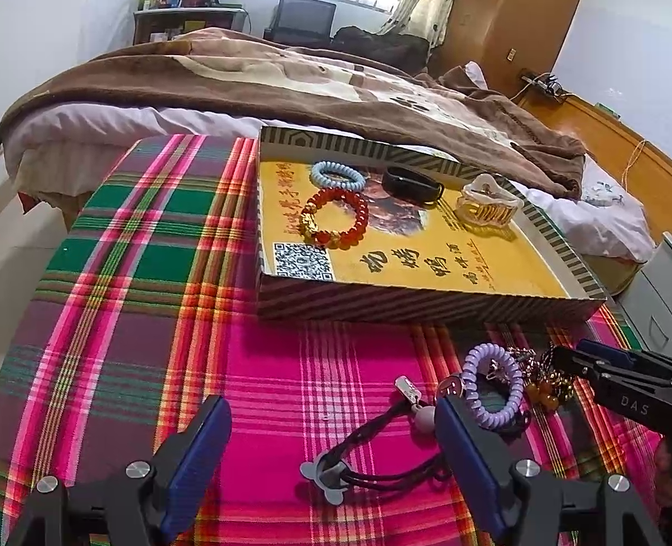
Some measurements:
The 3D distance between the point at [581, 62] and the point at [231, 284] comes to 2.39 m.
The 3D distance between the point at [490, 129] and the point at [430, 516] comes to 1.49 m.
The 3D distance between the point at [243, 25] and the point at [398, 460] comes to 2.78 m.
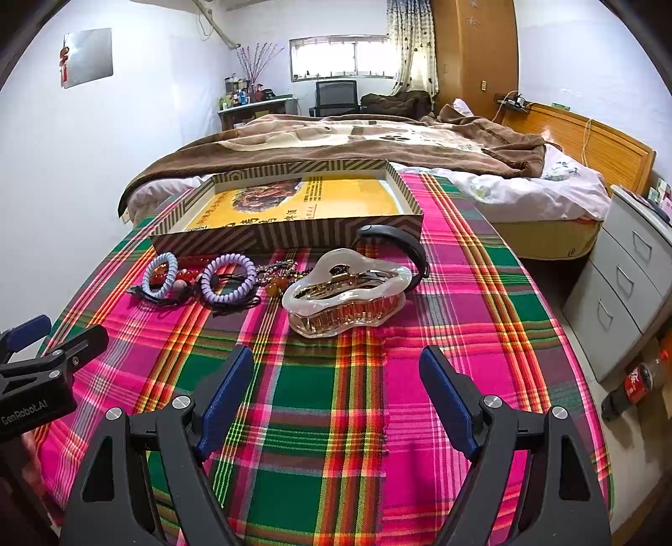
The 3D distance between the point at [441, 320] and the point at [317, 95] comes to 2.79 m.
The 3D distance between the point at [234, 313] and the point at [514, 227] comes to 0.77 m.
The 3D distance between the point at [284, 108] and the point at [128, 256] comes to 2.43 m.
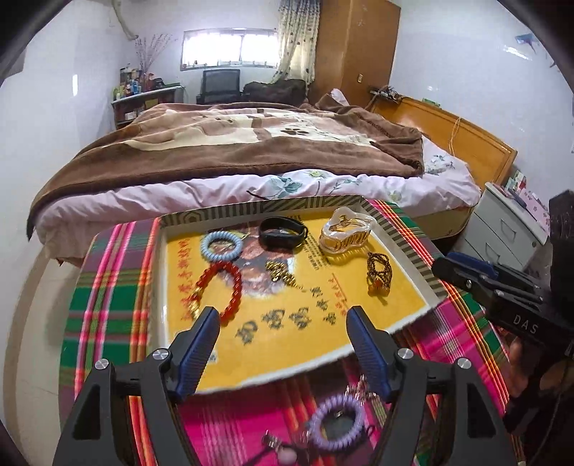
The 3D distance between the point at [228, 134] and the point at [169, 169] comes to 0.39 m.
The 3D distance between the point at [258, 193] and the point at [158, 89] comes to 2.09 m.
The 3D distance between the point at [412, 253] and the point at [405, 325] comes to 0.12 m.
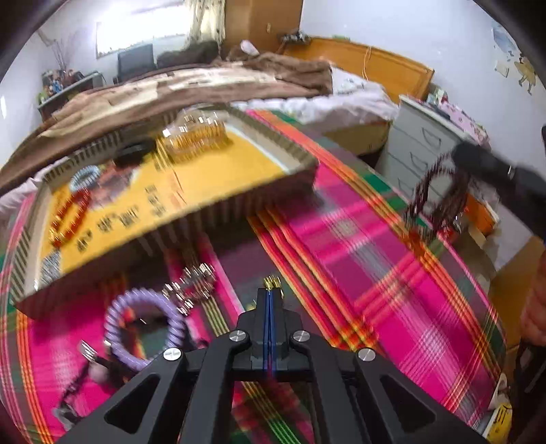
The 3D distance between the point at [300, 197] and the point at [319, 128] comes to 0.57 m.
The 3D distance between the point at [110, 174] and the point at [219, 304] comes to 0.23 m.
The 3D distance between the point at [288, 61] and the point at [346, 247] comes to 1.52 m.
